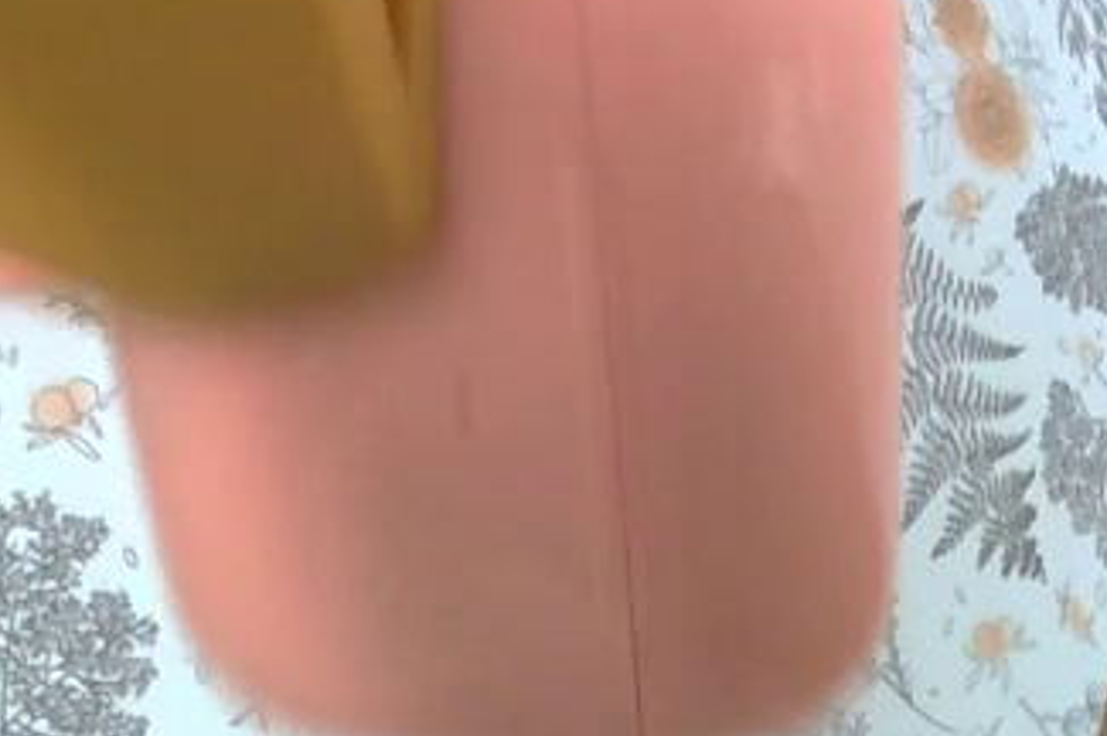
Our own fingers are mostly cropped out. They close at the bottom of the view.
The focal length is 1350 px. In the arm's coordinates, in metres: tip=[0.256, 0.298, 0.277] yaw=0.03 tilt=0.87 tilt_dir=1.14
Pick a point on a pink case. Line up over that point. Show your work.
Pink case: pixel (553, 495)
Spot straight below the gripper: (529, 707)
Error right in the image ≈ -0.012 m
Error up in the image ≈ 0.012 m
Image right, in the arm's axes = (cos(yaw), sin(yaw)) = (cos(0.03), sin(0.03)) = (1.000, 0.030)
Image up, in the arm's axes = (-sin(yaw), cos(yaw)) = (-0.030, 1.000)
Move = error right × image right + error up × image up = -0.012 × (1.000, 0.030) + 0.012 × (-0.030, 1.000) = (-0.012, 0.012) m
New position = tip + move = (0.256, 0.298) + (-0.012, 0.012) = (0.244, 0.310) m
Distance to move = √((-0.012)² + 0.012²) = 0.017 m
Lined up before the move (within 0.02 m)? 0.017 < 0.02, so yes
